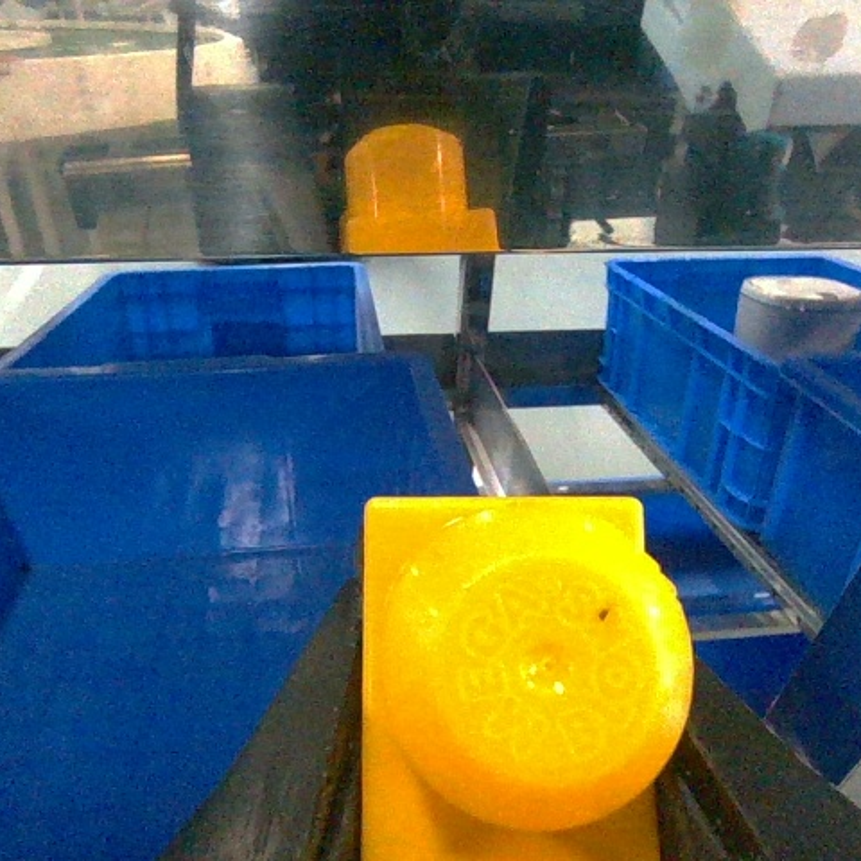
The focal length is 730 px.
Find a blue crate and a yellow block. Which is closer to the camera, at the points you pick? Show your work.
Blue crate: pixel (85, 565), depth ≈ 58.7 cm
Yellow block: pixel (528, 650), depth ≈ 6.4 cm
Depths: 6.4 < 58.7
Answer: yellow block
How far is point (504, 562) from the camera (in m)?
0.068
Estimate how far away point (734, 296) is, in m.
0.972
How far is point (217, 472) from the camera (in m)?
0.568
